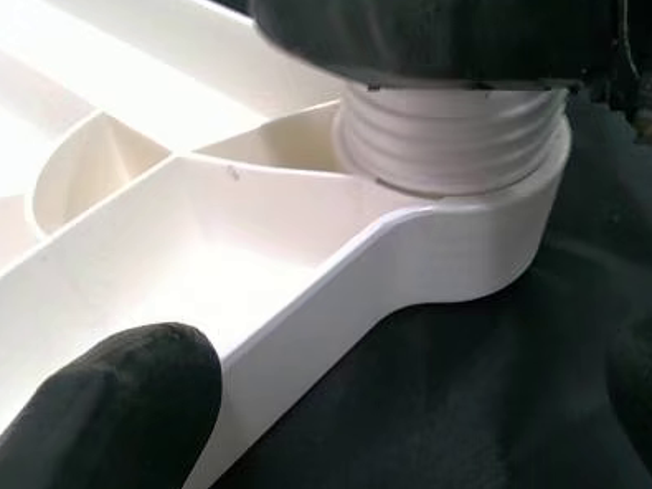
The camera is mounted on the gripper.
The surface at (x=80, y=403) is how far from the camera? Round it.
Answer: I'd estimate 7 centimetres.
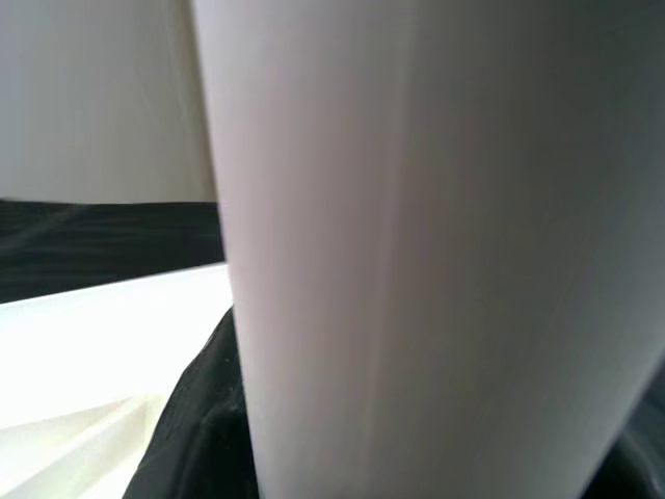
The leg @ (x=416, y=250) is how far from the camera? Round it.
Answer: I'd estimate 5 centimetres.
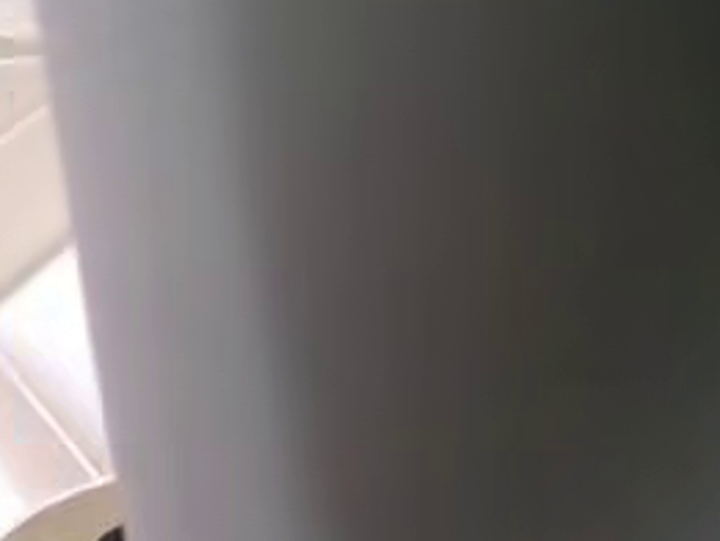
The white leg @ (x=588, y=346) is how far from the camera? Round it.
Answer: I'd estimate 5 centimetres.
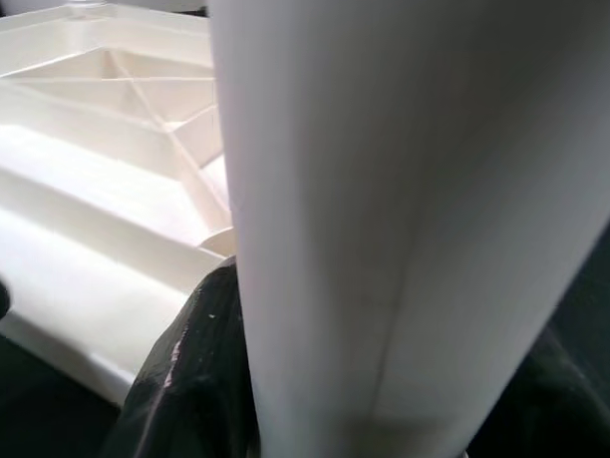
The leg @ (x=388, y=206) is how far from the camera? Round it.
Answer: I'd estimate 5 centimetres.
